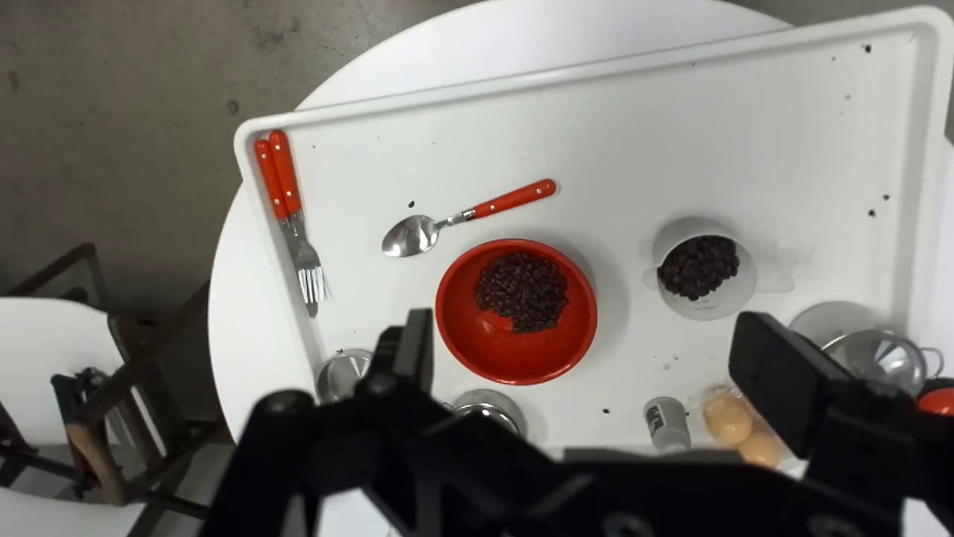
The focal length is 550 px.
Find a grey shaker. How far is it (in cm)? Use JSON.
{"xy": [667, 424], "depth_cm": 60.0}
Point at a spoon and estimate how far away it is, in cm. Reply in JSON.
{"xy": [414, 236], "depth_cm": 61.6}
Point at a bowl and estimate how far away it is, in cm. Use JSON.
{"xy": [514, 361], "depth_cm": 63.1}
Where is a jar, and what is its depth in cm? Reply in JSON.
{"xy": [716, 301], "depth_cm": 57.1}
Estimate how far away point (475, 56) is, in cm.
53.4
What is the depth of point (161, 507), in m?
1.137
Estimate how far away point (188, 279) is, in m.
1.744
